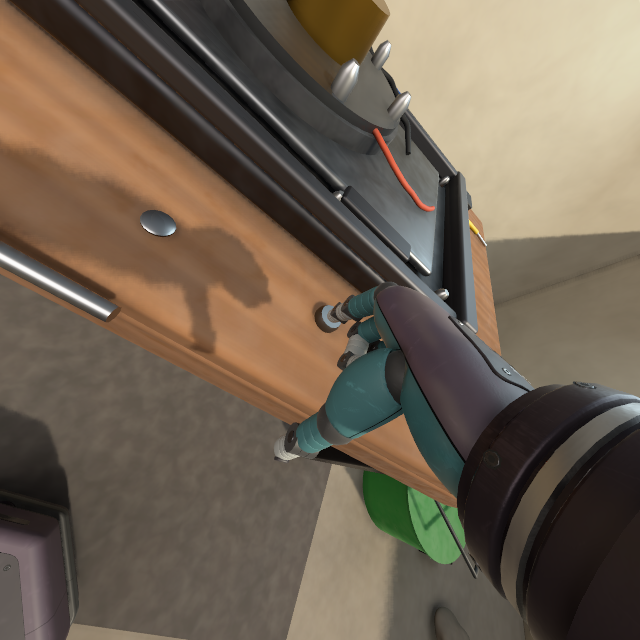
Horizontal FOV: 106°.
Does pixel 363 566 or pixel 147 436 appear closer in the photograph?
pixel 147 436

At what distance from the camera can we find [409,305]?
110mm

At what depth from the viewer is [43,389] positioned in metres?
0.682

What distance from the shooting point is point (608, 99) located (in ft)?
4.865

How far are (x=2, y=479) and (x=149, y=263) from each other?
2.793ft

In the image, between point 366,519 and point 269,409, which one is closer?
point 269,409

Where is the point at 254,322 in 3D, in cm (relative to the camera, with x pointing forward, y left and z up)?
(27.7, 7.6, -0.3)

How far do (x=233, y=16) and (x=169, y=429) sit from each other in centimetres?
99.5

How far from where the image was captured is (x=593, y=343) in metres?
1.938

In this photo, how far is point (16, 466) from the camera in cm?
61.2

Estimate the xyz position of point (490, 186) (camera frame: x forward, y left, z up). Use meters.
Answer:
(2.009, -1.442, 1.129)

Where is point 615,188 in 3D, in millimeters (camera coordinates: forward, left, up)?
(1777, -2211, 984)

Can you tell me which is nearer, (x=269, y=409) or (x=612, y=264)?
(x=269, y=409)

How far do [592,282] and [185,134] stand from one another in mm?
3293

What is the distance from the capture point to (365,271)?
0.357 meters

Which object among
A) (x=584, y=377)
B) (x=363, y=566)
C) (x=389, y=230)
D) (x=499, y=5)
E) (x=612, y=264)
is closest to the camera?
(x=389, y=230)

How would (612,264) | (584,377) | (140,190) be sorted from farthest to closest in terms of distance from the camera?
(612,264) > (584,377) > (140,190)

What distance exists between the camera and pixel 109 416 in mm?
739

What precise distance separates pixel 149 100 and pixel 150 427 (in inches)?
34.44

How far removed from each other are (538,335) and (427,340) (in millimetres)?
3034

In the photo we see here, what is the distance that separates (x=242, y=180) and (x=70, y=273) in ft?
0.681

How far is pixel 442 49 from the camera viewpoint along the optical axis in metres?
1.540

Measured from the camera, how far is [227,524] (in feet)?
2.658
